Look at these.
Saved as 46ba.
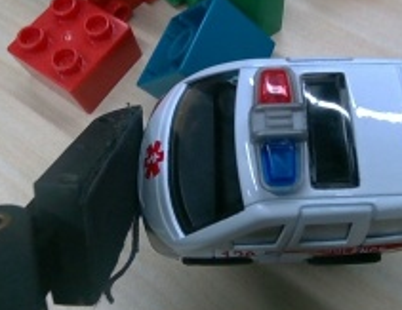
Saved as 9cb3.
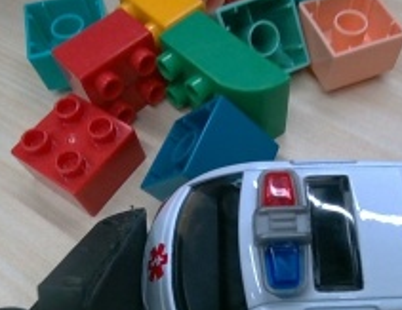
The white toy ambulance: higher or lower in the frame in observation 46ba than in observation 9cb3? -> higher
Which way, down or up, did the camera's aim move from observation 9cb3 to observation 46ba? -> down
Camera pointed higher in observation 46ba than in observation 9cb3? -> no
